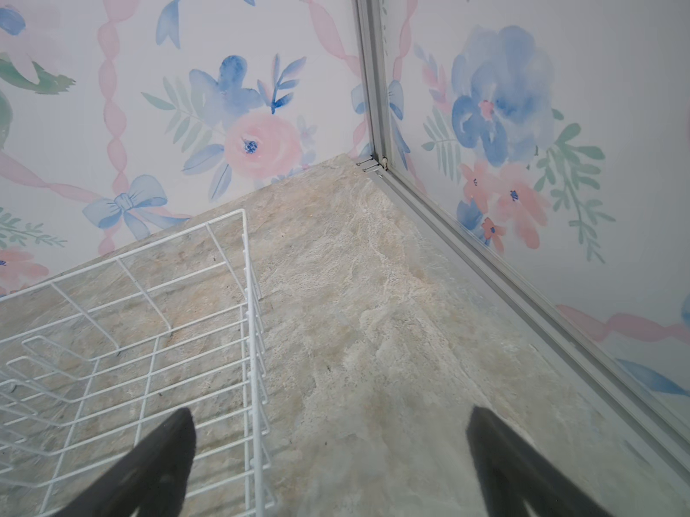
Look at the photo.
What's the z-distance of point (511, 250) from the camera, in cm? Return JSON. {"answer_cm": 40.1}
Distance between point (282, 404) and point (666, 378) please
(in cm) Return JSON. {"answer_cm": 35.3}
Is point (605, 491) nearer than 40 centimetres to the camera or not? Return JSON. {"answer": true}
Work out how far point (35, 325) is from the camera's viewpoint. (in cm) Return JSON. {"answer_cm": 45.5}
From the camera, how far is point (282, 404), in cm? Return JSON. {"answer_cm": 29.7}
Give me the depth of point (515, 75). (in cm) Return JSON. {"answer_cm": 29.5}
Is point (673, 366) more than 50 centimetres from where the picture was taken? Return JSON. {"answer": false}
Please report the distance between the lens and point (666, 378). (in cm) Return JSON. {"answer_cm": 27.1}
